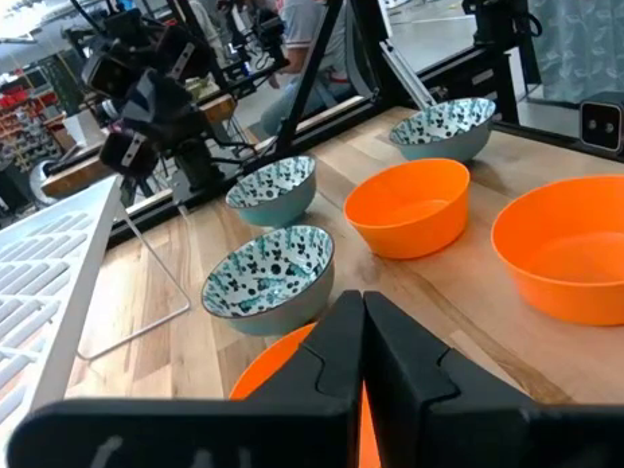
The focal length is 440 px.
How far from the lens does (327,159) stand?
691 mm

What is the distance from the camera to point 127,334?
47.9cm

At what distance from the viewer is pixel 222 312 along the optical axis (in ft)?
1.163

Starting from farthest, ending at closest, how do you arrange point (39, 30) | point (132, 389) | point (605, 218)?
point (39, 30) → point (132, 389) → point (605, 218)

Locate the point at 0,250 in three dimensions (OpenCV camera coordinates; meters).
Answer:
(-0.259, 0.014, 0.369)

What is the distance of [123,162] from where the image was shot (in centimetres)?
54.3

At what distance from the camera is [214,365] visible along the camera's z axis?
0.379m

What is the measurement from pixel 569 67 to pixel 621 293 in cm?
240.2

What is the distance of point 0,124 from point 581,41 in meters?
3.951

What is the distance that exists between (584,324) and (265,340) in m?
0.242

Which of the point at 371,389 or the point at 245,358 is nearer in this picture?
the point at 371,389

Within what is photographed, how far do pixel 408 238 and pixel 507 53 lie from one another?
61.9cm

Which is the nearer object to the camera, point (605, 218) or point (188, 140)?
point (605, 218)

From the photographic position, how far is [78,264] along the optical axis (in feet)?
0.795

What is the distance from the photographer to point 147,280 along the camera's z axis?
0.575 metres

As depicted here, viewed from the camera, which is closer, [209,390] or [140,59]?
[209,390]

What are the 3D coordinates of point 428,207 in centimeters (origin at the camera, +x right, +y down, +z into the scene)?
(12.2, -2.7, 45.1)

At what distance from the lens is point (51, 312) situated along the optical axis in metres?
0.229

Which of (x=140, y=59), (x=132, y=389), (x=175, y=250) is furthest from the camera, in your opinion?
(x=175, y=250)

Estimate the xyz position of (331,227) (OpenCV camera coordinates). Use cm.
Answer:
(2.3, -0.7, 50.3)

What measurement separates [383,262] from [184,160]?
439 mm

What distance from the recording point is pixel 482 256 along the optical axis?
0.359 meters

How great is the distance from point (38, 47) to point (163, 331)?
3796 mm
